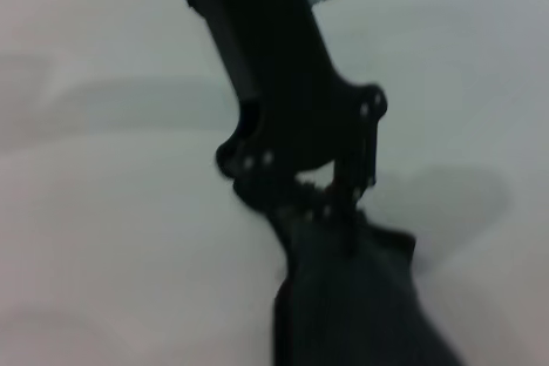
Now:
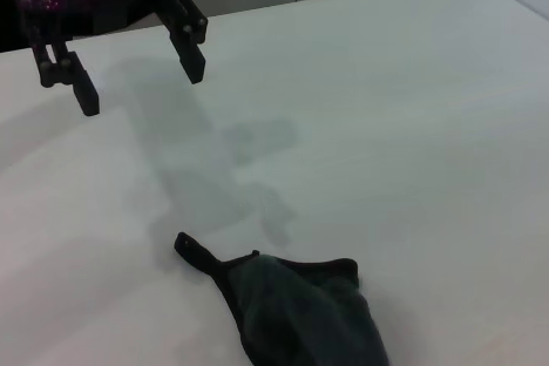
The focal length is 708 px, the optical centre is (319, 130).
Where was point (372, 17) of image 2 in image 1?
out of view
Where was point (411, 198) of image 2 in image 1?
hidden
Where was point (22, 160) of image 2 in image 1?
out of view
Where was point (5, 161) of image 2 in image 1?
out of view
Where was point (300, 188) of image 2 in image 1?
[212, 110]
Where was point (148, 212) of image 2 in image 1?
[43, 134]
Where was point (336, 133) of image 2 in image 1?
hidden
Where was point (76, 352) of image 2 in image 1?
out of view
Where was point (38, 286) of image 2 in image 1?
out of view
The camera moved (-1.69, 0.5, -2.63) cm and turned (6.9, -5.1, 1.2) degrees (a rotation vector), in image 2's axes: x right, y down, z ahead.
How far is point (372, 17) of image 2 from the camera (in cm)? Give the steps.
Match in image 1: out of view, so can't triangulate
Depth ≈ 78.9 cm
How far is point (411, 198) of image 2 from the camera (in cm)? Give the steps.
Match in image 1: hidden, so can't triangulate
Depth ≈ 52.1 cm
